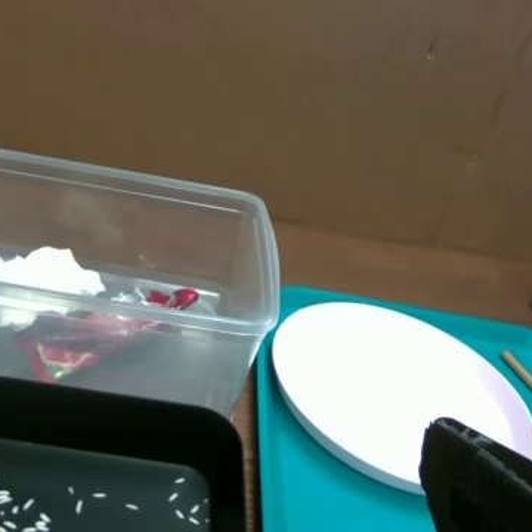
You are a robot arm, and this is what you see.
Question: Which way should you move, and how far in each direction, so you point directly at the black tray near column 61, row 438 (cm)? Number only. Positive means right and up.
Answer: -7.7, -13.8

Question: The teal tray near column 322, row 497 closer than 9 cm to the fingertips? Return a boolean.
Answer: false

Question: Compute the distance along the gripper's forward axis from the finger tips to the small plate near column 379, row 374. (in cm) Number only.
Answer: 23.0

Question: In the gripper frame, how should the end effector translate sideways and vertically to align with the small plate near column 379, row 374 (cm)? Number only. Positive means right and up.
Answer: 14.4, -16.9

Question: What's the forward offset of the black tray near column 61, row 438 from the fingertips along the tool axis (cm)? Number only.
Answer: 13.3

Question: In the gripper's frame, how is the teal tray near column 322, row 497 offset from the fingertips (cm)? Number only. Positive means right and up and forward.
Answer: 7.5, -17.1, 12.1

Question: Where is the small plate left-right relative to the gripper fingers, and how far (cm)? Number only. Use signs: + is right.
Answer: 14.4

